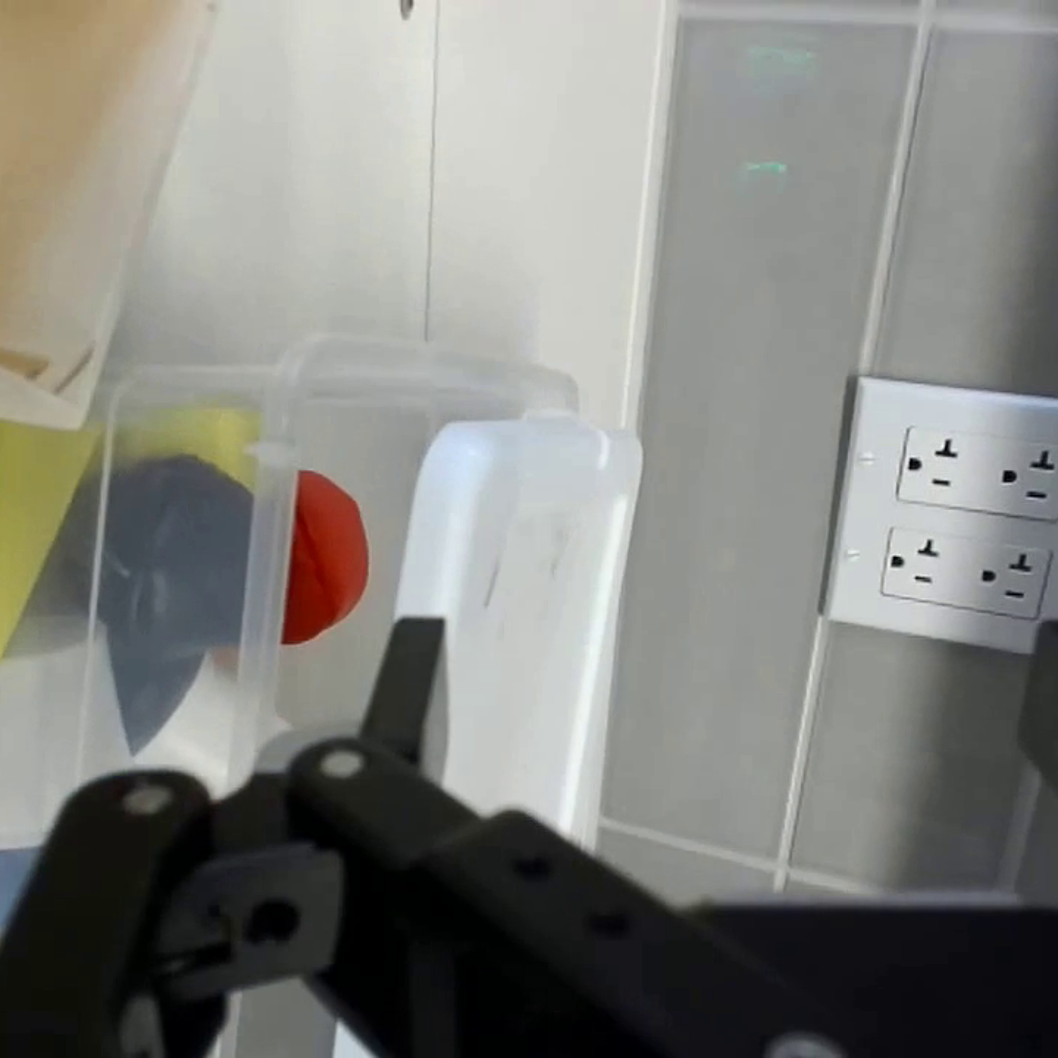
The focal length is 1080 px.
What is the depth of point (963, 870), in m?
0.51
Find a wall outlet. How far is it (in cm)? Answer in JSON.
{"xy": [972, 472], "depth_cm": 45.7}
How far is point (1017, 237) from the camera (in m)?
0.44
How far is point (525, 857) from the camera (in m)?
0.09
